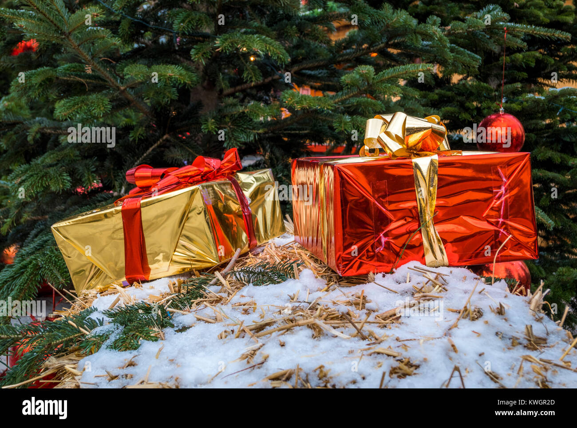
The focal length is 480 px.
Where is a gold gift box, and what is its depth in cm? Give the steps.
Location: (171, 230)
Edge pixels: (64, 258), (278, 204)
Span in the image = √((278 − 64)² + (258 − 204)²) = 221 px
Real span ≈ 32.2 cm
Distance from the camera = focal length × real span ÷ span in the image = 480 × 32.2 ÷ 221 = 69.9 cm
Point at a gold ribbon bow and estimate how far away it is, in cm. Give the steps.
Location: (423, 165)
Edge pixels: (397, 112), (445, 264)
Span in the image = √((445 − 397)² + (264 − 112)²) = 159 px
Real span ≈ 22.1 cm
Distance from the camera = focal length × real span ÷ span in the image = 480 × 22.1 ÷ 159 = 66.7 cm
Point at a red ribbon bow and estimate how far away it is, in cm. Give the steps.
Location: (165, 185)
Edge pixels: (124, 235), (238, 155)
Span in the image = √((238 − 124)² + (235 − 155)²) = 139 px
Real span ≈ 21.5 cm
Distance from the camera = focal length × real span ÷ span in the image = 480 × 21.5 ÷ 139 = 74.2 cm
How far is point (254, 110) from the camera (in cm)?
88.0
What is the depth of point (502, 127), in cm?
84.9
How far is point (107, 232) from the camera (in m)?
0.691
